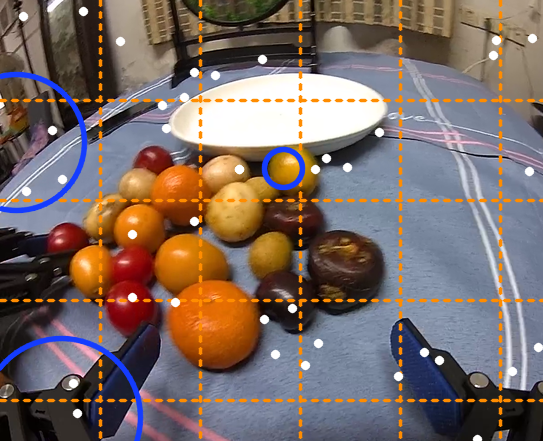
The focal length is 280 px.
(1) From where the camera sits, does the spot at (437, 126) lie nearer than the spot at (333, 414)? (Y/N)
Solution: N.
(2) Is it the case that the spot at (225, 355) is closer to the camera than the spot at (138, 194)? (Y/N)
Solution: Y.
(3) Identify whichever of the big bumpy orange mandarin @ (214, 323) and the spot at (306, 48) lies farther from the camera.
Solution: That's the spot at (306, 48).
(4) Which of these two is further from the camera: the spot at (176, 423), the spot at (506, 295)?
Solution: My answer is the spot at (506, 295).
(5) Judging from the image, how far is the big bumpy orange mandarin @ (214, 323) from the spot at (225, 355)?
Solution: Estimated: 0.6 inches.
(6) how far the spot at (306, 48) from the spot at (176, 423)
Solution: roughly 27.1 inches
